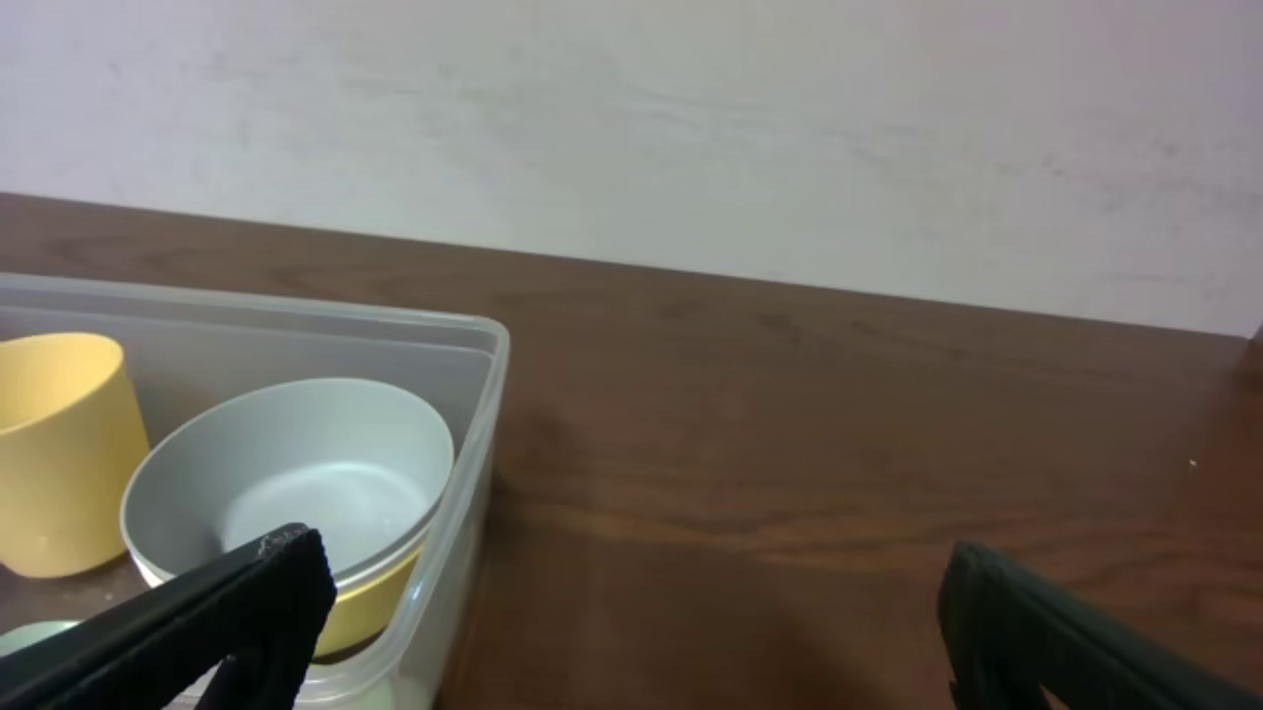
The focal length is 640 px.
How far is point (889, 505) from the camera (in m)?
0.361
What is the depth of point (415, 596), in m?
0.182
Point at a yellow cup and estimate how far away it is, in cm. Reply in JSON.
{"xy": [72, 426], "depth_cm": 23.8}
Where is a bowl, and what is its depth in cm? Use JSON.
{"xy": [318, 452], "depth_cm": 30.5}
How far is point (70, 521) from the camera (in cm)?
25.1
